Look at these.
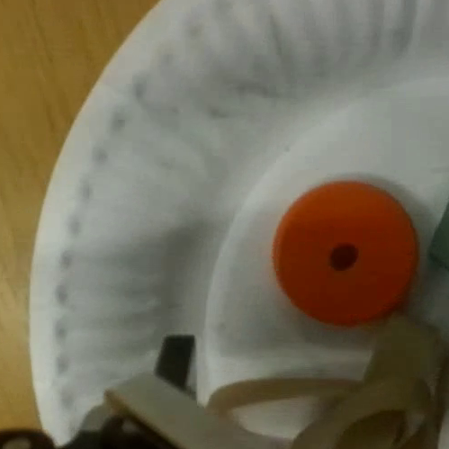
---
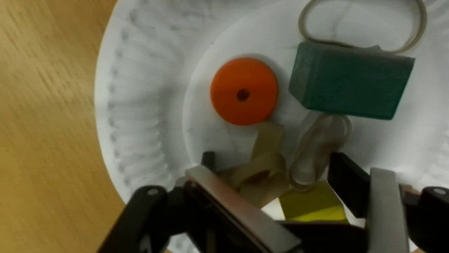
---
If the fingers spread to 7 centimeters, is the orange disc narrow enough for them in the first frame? yep
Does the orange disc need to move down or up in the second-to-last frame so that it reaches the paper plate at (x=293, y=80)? up
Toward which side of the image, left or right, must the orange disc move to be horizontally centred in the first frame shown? left
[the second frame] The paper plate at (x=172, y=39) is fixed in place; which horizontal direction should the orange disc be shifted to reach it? left
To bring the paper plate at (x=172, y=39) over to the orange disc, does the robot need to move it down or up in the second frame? down
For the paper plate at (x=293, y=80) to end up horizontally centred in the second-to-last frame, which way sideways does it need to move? left
